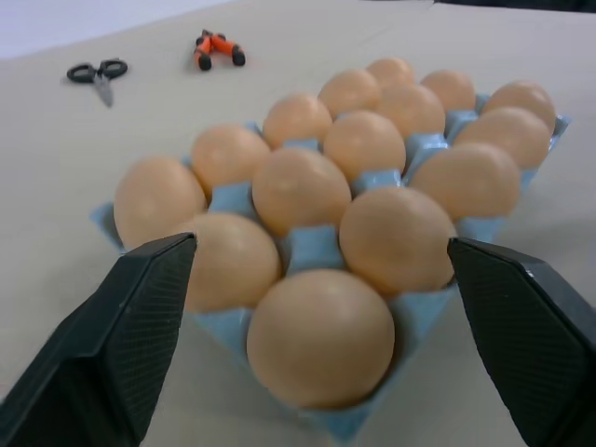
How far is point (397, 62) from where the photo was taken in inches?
9.84

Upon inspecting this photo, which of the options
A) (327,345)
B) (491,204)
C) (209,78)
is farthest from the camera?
(209,78)

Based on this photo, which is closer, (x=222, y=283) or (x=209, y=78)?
(x=222, y=283)

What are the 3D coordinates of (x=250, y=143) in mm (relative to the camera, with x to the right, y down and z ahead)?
(-22, -39, 178)

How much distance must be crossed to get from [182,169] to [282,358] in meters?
0.105

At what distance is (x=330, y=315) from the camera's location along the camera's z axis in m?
0.104

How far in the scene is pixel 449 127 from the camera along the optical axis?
21.4 cm

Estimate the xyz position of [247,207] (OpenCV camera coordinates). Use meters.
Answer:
(-0.022, -0.008, 0.165)

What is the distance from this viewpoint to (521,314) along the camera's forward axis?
0.070m

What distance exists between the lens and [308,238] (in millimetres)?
141

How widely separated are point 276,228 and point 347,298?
56 millimetres

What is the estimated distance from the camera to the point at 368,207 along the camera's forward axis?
5.29 inches

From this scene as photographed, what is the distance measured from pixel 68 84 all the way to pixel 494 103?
43.0cm

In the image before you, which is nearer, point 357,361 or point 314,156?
point 357,361

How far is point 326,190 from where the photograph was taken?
150 mm

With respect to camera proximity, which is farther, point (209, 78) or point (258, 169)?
point (209, 78)

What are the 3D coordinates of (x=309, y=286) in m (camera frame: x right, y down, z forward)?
(0.004, 0.019, 0.111)

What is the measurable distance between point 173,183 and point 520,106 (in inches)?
7.49

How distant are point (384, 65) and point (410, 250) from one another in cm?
17.3

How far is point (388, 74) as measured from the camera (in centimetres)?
24.2

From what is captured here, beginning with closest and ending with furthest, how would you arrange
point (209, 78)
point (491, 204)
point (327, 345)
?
point (327, 345)
point (491, 204)
point (209, 78)

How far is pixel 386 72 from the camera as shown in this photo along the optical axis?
0.244 metres

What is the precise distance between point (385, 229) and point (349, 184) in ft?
0.170
